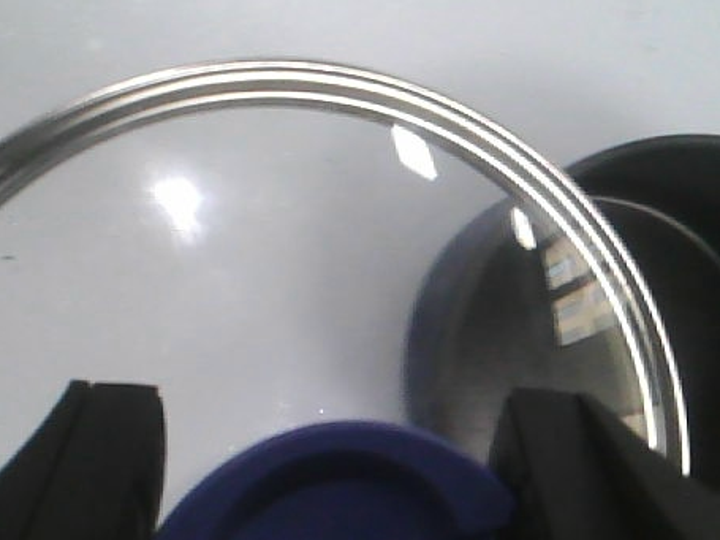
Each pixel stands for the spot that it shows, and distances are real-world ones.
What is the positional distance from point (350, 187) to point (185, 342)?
9.2cm

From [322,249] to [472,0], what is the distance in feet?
0.398

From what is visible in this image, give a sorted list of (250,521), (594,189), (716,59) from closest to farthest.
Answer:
(250,521) → (594,189) → (716,59)

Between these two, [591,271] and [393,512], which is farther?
[591,271]

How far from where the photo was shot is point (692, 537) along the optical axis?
0.259 feet

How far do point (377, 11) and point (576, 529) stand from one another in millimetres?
271

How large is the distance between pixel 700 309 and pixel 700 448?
5.6cm

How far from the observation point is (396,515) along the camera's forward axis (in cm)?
9.9

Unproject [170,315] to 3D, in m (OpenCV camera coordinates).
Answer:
(-0.077, 0.019, 0.311)

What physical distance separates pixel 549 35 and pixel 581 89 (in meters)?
0.026

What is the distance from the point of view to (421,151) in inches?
12.76

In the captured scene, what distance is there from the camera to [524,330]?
0.989 feet

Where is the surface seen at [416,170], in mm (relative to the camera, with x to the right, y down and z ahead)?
(24, -41, 324)

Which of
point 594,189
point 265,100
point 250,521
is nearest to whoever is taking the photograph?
point 250,521

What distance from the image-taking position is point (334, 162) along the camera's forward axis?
32.0 centimetres

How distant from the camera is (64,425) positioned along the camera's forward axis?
95mm

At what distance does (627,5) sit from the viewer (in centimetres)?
33.5

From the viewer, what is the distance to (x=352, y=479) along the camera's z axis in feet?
0.323

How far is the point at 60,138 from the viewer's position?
0.140 m

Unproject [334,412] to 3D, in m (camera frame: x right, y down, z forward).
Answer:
(-0.010, 0.058, 0.319)

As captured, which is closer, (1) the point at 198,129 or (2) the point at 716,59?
(1) the point at 198,129

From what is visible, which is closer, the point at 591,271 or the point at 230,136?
the point at 591,271
